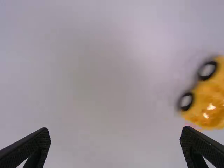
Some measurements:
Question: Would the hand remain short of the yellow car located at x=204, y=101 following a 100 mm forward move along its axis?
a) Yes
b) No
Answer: b) No

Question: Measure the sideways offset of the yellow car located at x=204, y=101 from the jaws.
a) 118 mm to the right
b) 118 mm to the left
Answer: a) 118 mm to the right

